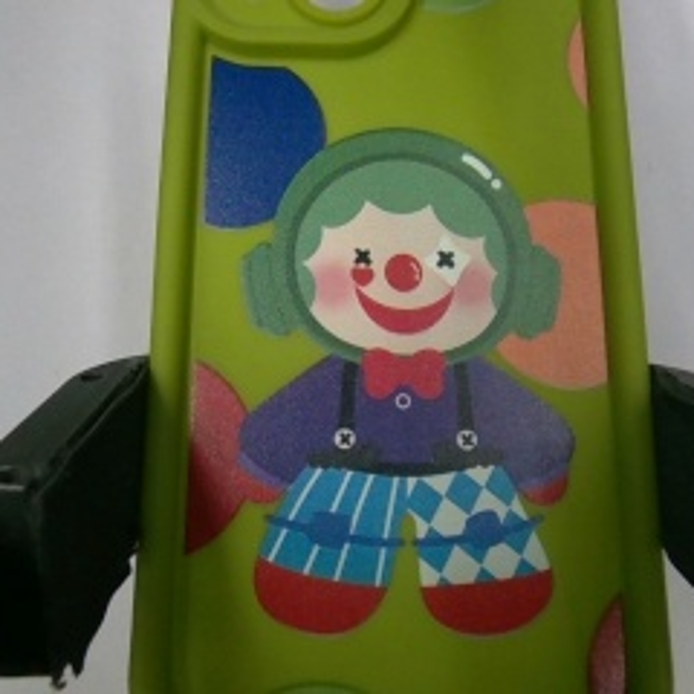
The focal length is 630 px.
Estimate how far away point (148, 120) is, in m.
0.191
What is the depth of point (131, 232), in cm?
18.4
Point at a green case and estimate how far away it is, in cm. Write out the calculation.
Pixel: (403, 542)
Opposite edges: (151, 347), (643, 347)
Size in the image = 643 - 151 = 492 px
Real size ≈ 6.6 cm
Depth = focal length · real size / size in the image = 630 · 6.6 / 492 = 8.5 cm
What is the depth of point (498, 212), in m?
0.088
